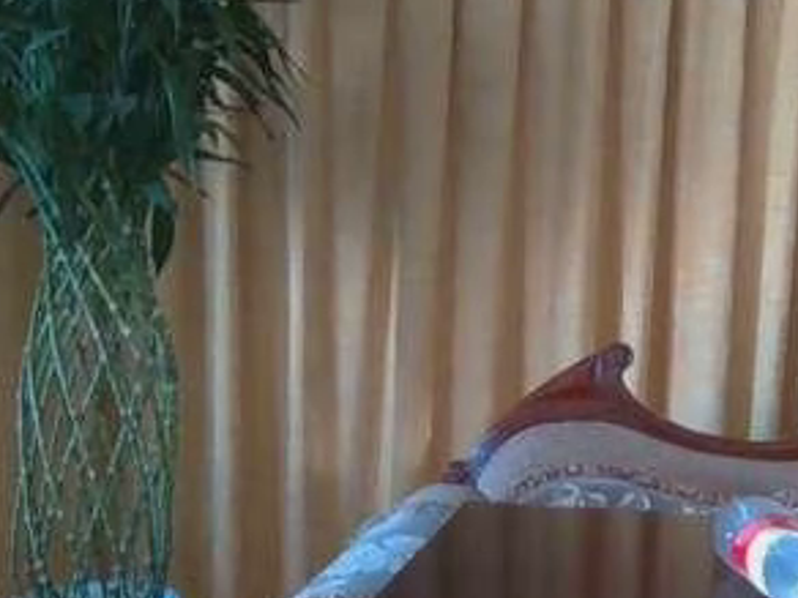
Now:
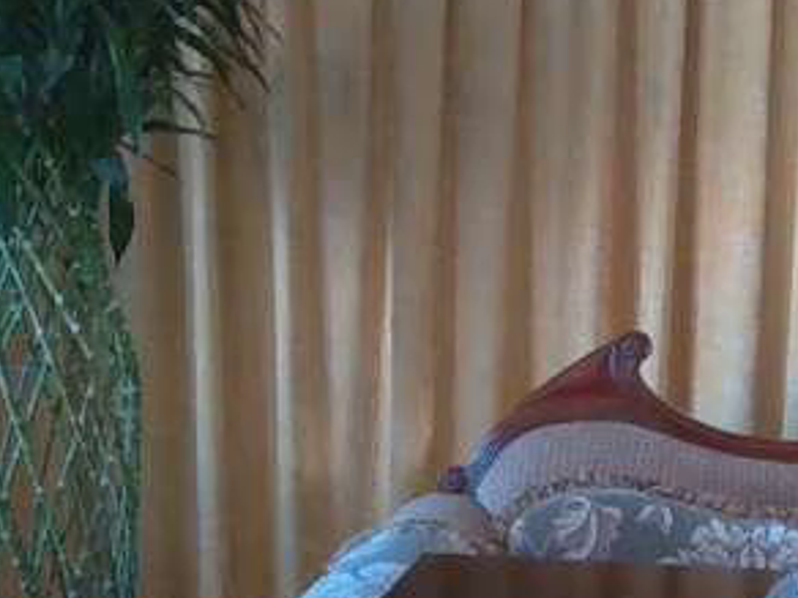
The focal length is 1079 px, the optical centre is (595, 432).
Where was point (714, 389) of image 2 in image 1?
[689, 394]
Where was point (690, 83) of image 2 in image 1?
[670, 122]
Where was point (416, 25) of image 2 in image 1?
[425, 66]
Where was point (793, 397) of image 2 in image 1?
[760, 403]
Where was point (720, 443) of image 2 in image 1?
[693, 442]
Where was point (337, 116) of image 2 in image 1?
[351, 145]
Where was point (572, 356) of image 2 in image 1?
[561, 364]
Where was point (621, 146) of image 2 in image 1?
[608, 177]
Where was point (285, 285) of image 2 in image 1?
[301, 297]
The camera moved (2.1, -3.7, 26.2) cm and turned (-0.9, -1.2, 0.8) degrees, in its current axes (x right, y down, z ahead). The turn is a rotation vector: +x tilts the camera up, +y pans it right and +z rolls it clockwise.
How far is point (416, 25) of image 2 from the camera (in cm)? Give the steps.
Same point in image 1: (425, 66)
Lens distortion: small
Corrected for the turn = (425, 66) rotated by (0.9, 1.2, -0.8) degrees = (442, 50)
Disparity in x = 442 − 416 = 26 px
Pixels from centre = 442 − 595 = -153 px
Depth = (focal length × move right − pixels from centre × move ahead) / disparity = (1079 × 2.1 − (-153) × 26.2) / 26 = (2265.9 − (-4008.6)) / 26 = 6274.5 / 26 = 241.3 cm
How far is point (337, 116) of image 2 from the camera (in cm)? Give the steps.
Same point in image 1: (351, 145)
Lens distortion: small
Corrected for the turn = (351, 145) rotated by (0.9, 1.2, -0.8) degrees = (370, 131)
Disparity in x = 370 − 337 = 33 px
Pixels from centre = 370 − 595 = -225 px
Depth = (focal length × move right − pixels from centre × move ahead) / disparity = (1079 × 2.1 − (-225) × 26.2) / 33 = (2265.9 − (-5895)) / 33 = 8160.9 / 33 = 247.3 cm
